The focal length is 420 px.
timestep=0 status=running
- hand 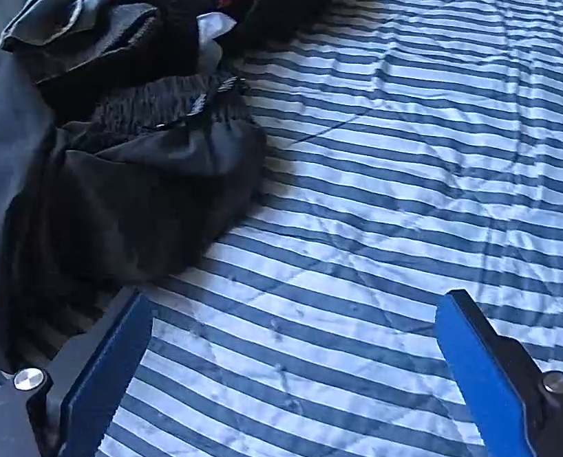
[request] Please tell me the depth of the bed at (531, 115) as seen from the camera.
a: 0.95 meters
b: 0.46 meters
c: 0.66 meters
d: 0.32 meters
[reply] d
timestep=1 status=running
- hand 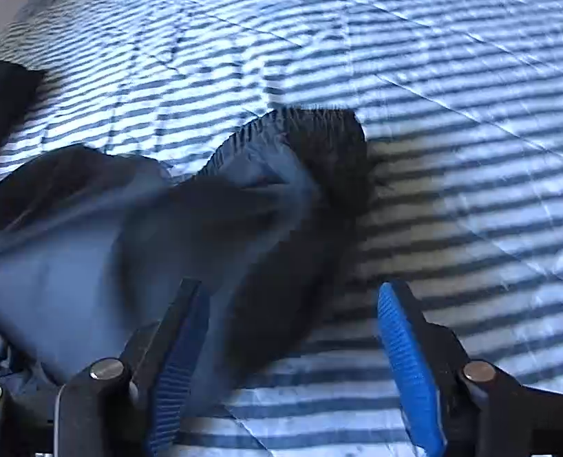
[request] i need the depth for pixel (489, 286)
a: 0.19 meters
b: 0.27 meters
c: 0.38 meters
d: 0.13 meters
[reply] b
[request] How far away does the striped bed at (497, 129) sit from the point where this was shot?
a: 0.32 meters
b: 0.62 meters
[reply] a
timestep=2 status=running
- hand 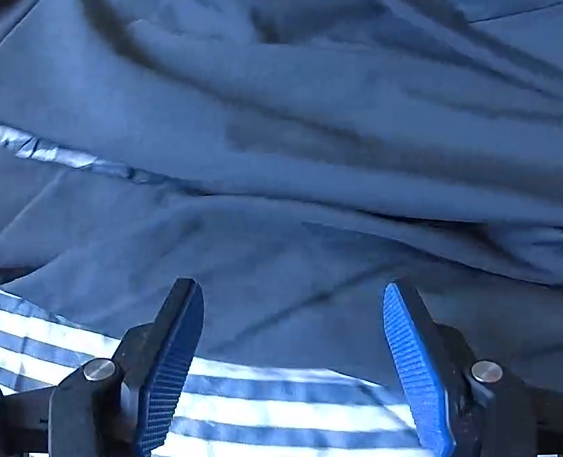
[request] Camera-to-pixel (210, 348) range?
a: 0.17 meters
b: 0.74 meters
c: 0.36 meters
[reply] a
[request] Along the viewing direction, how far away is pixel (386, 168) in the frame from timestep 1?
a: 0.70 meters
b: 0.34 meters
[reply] b
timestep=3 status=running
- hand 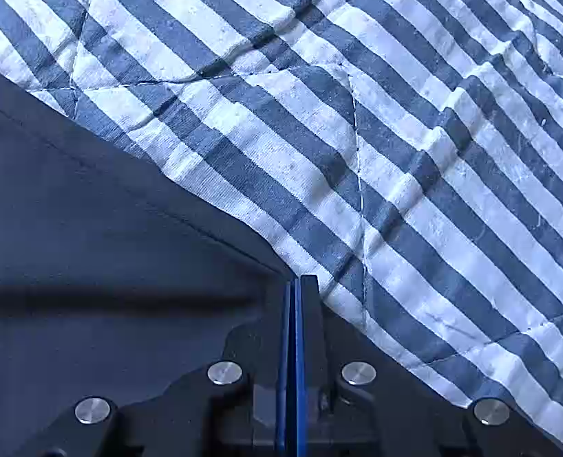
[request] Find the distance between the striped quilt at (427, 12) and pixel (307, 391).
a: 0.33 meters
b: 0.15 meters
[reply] b
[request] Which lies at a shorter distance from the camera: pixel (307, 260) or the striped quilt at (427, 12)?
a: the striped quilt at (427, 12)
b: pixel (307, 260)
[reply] b
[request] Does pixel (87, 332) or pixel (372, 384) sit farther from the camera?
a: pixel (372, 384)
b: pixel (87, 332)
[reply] b
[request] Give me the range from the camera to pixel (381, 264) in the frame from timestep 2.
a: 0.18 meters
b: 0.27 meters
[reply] a
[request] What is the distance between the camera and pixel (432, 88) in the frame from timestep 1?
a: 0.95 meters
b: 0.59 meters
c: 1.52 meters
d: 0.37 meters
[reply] d
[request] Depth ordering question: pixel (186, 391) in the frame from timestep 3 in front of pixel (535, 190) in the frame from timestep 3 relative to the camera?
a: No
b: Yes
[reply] b
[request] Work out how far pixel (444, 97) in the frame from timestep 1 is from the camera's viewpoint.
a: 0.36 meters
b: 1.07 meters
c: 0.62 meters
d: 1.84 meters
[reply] a
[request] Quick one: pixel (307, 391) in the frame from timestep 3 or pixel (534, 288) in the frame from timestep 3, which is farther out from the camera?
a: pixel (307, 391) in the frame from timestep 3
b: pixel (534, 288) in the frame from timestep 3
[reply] b
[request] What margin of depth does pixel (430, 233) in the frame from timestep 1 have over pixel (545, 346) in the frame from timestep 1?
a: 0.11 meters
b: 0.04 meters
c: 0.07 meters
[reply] c
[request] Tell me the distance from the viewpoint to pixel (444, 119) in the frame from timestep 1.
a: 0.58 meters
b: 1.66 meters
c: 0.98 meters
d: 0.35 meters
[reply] d
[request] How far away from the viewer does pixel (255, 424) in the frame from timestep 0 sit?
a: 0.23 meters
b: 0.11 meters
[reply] a
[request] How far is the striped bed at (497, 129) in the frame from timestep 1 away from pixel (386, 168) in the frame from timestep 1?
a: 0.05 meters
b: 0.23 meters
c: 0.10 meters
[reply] c
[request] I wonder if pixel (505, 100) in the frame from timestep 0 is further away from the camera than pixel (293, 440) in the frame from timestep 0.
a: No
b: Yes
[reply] b
